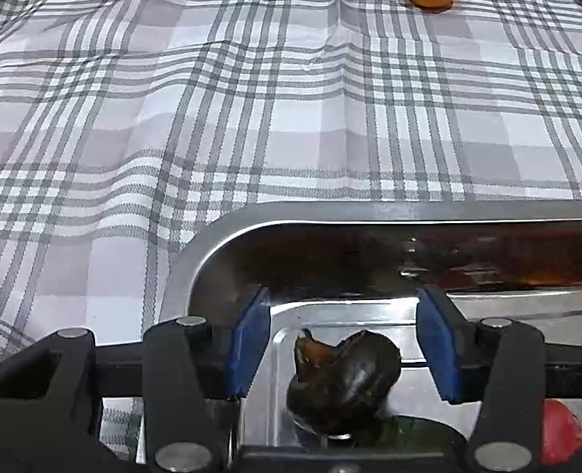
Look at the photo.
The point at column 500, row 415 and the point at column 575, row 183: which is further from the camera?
the point at column 575, row 183
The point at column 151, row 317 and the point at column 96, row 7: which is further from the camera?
the point at column 96, row 7
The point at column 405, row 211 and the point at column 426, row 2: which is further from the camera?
the point at column 426, row 2
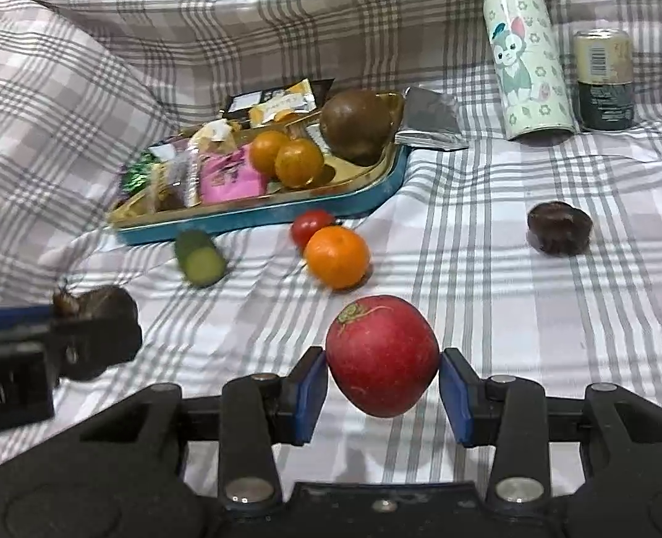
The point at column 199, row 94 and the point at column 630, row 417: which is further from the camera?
the point at column 199, row 94
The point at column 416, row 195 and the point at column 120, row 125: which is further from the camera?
the point at column 120, row 125
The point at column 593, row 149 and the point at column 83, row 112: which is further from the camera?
the point at column 83, row 112
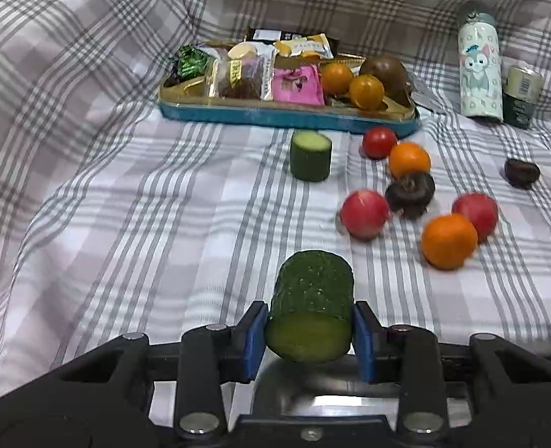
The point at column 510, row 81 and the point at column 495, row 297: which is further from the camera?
the point at column 510, row 81
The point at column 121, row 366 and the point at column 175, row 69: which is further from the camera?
the point at column 175, row 69
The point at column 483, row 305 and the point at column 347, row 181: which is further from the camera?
the point at column 347, row 181
